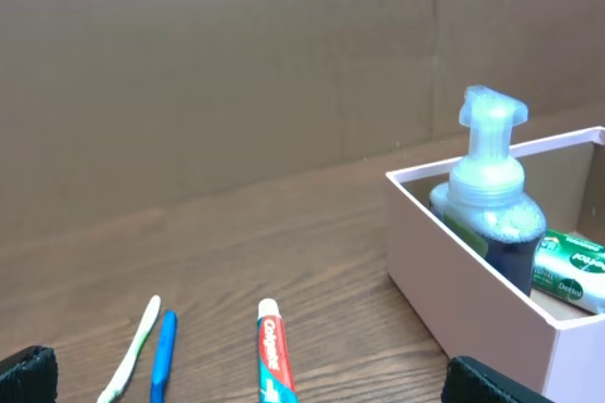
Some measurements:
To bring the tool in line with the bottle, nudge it right.
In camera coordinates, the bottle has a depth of 254 mm.
